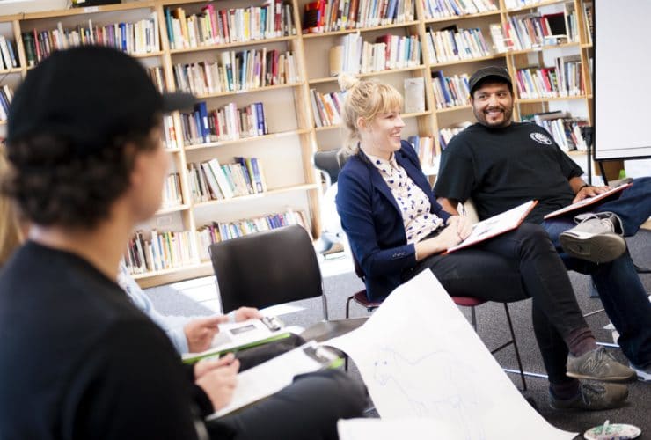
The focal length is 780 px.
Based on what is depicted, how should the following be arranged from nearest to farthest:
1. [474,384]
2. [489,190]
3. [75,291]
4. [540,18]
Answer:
[75,291] → [474,384] → [489,190] → [540,18]

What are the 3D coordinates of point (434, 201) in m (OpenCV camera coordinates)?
(0.44, -0.07, 3.15)

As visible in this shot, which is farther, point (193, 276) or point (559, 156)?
point (193, 276)

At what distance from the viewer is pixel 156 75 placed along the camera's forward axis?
6.32m

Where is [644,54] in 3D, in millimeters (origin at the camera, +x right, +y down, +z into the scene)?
(1543, -802, 3777)

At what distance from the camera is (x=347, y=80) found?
3.23 m

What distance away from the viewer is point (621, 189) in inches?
122

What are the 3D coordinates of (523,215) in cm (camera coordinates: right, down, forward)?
(68, -2, 268)

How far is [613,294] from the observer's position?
2789 mm

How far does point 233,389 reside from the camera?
143cm

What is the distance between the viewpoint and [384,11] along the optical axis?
261 inches

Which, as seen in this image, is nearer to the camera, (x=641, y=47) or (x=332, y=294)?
(x=641, y=47)

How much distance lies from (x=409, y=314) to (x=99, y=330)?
1.44m

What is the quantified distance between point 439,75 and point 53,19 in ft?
10.7

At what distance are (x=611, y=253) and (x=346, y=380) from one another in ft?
5.31

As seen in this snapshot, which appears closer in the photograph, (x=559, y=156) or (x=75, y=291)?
(x=75, y=291)

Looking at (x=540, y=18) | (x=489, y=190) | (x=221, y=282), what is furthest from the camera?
(x=540, y=18)

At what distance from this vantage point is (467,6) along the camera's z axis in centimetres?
678

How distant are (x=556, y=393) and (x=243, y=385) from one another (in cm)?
161

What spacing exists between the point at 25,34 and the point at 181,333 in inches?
201

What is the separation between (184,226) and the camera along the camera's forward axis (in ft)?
21.6

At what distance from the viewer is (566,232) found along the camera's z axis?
8.96 ft

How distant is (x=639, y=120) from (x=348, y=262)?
2876 millimetres
